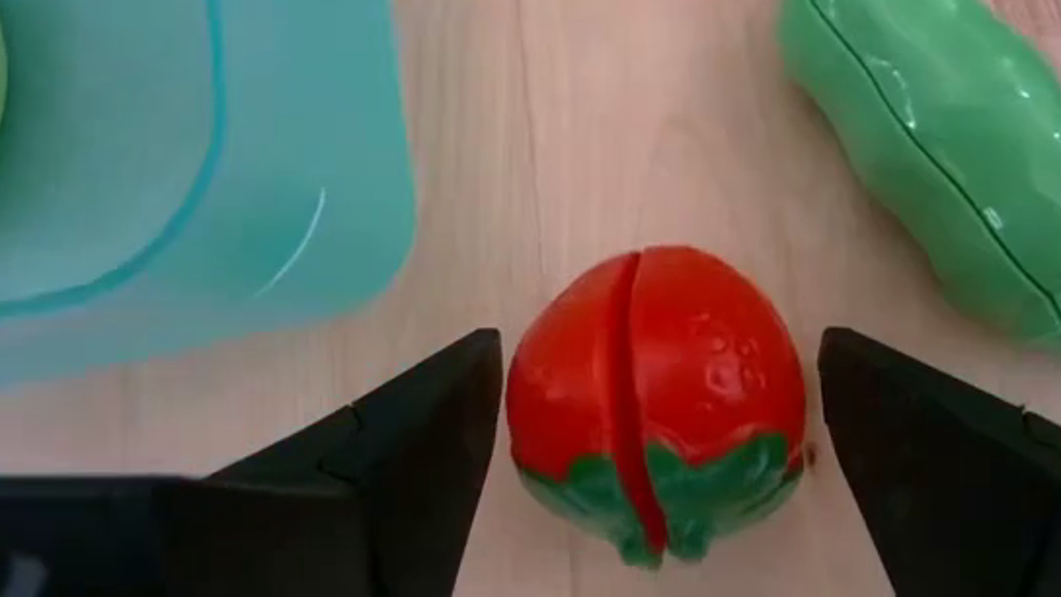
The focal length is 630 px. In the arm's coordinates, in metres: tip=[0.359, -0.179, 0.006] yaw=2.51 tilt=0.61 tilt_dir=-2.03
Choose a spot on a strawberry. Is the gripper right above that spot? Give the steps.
Strawberry: pixel (658, 400)
Spot straight below the gripper: (649, 362)
Gap right in the picture ≈ 0.002 m
Gap up in the picture ≈ -0.007 m
Picture right, in the arm's axes = (cos(yaw), sin(yaw)) = (cos(2.51), sin(2.51)) = (-0.807, 0.590)
Picture up, in the arm's axes = (-sin(yaw), cos(yaw)) = (-0.590, -0.807)
Move = gap right × picture right + gap up × picture up = 0.002 × (-0.807, 0.590) + (-0.007) × (-0.590, -0.807) = (0.003, 0.007) m
Target = tip + move = (0.359, -0.179) + (0.003, 0.007) = (0.362, -0.172) m
Length of the move = √(0.003² + 0.007²) = 0.008 m
Lined up (within 0.02 m)? 0.008 < 0.02, so yes
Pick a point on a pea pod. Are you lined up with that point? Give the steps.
Pea pod: pixel (976, 137)
Spot straight below the gripper: (649, 362)
Gap right in the picture ≈ 0.047 m
Gap up in the picture ≈ 0.028 m
Picture right, in the arm's axes = (cos(yaw), sin(yaw)) = (cos(2.51), sin(2.51)) = (-0.807, 0.590)
Picture up, in the arm's axes = (-sin(yaw), cos(yaw)) = (-0.590, -0.807)
Move = gap right × picture right + gap up × picture up = 0.047 × (-0.807, 0.590) + 0.028 × (-0.590, -0.807) = (-0.054, 0.005) m
Target = tip + move = (0.359, -0.179) + (-0.054, 0.005) = (0.305, -0.174) m
Length of the move = √((-0.054)² + 0.005²) = 0.054 m
Lined up (within 0.02 m)? 0.054 ≥ 0.02, so no
